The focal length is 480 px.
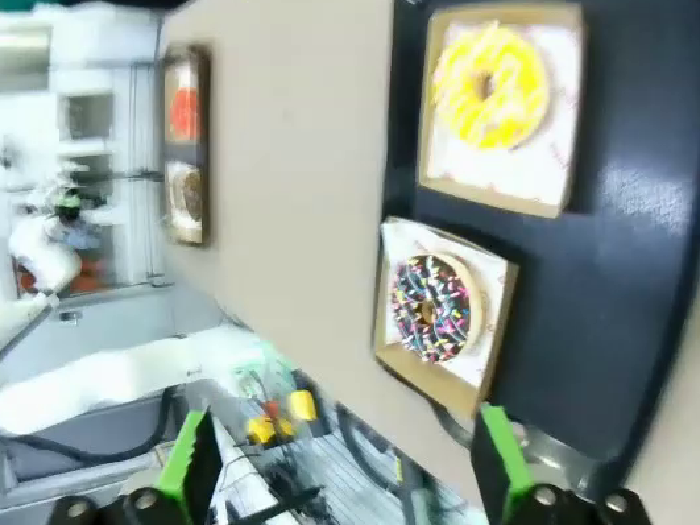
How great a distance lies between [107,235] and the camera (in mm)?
3761

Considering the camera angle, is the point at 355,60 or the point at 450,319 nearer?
the point at 450,319

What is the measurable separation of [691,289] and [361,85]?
1.201 ft

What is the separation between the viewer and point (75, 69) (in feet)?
11.285

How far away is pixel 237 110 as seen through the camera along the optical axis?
2.350 feet

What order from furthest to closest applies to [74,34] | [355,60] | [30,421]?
[74,34], [30,421], [355,60]

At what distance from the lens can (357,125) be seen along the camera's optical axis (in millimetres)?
492

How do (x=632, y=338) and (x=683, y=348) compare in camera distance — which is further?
(x=632, y=338)

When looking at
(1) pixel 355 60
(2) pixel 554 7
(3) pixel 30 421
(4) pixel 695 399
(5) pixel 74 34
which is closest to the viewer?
(4) pixel 695 399

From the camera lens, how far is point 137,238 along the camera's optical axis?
3.907 metres

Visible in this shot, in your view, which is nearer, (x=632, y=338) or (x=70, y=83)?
(x=632, y=338)

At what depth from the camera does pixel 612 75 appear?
0.894ft

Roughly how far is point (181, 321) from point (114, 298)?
25.68 inches

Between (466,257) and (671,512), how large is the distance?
0.847 ft

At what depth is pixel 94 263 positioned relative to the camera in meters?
3.734

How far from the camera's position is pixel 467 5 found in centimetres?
34.9

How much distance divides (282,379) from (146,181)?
3417mm

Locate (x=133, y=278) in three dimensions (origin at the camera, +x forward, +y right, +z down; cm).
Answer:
(394.7, -191.4, 13.1)

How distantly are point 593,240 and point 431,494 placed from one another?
0.503 meters

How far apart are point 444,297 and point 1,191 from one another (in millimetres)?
4224

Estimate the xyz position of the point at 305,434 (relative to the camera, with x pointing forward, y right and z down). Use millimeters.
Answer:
(988, -97, 372)

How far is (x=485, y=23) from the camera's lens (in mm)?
326

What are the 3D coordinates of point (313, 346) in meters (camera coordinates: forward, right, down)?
(0.633, -0.049, 0.112)
